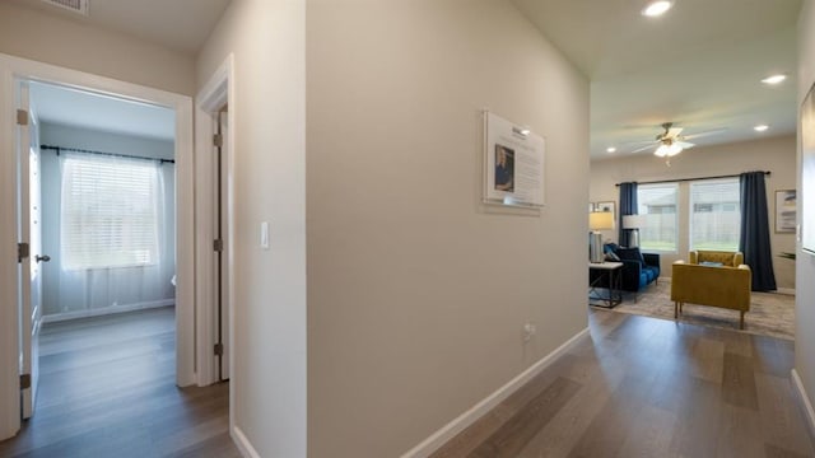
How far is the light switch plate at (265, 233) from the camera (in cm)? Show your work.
Edge pixels: (264, 221), (264, 248)
Physical size ≈ 12.8 cm
Size in the image = 248 - 221 = 27 px
Focal length ≈ 340 px
Distance from the camera = focal length · physical size / size in the image = 340 · 12.8 / 27 = 161.2 cm
